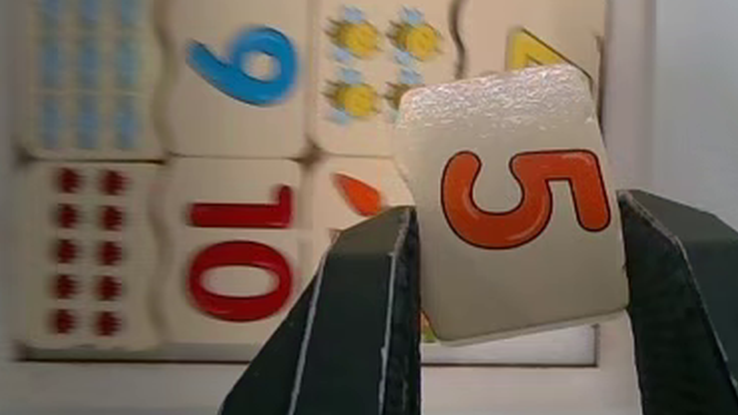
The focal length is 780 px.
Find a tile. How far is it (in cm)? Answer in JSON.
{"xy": [511, 202], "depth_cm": 10.0}
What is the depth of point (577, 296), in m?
0.10
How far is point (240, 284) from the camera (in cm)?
14.8
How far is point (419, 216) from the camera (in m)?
0.10
